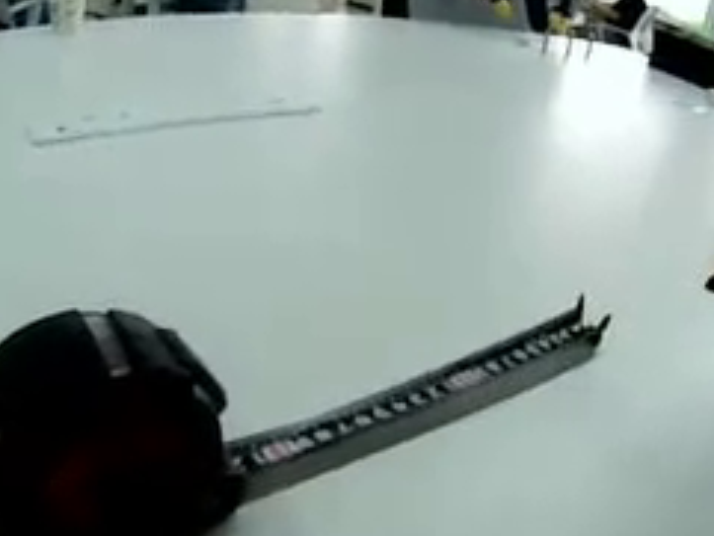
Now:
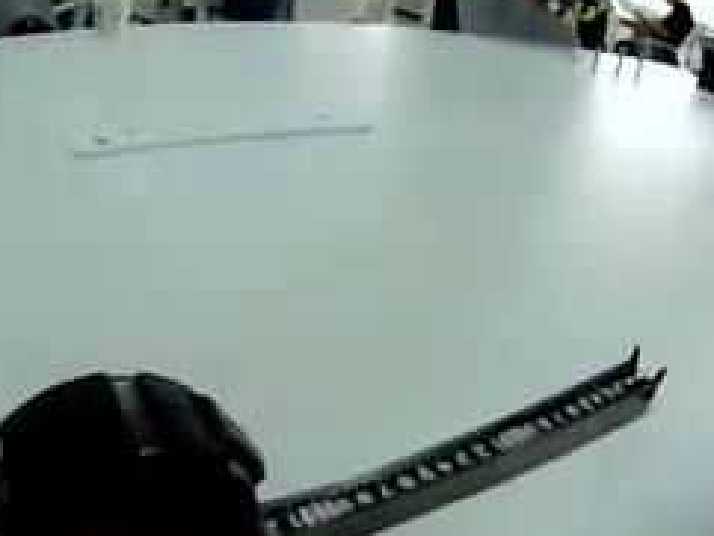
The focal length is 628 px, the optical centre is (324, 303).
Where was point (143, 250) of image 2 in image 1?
[106, 226]
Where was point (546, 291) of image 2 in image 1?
[494, 252]
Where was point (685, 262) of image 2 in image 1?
[632, 224]
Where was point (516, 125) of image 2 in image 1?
[465, 103]
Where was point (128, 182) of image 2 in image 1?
[89, 165]
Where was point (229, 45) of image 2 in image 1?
[183, 37]
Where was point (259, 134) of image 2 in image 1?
[213, 118]
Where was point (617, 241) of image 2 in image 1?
[564, 206]
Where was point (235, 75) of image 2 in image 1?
[189, 64]
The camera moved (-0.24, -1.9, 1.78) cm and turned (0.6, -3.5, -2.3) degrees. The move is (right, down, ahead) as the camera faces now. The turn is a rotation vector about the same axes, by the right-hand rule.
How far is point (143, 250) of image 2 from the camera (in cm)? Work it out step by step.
Match in image 1: (106, 226)
Lens distortion: too large to triangulate
Depth by eye ≈ 39.3 cm
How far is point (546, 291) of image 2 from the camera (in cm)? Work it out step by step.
Match in image 1: (494, 252)
Lens distortion: too large to triangulate
Depth by eye ≈ 41.0 cm
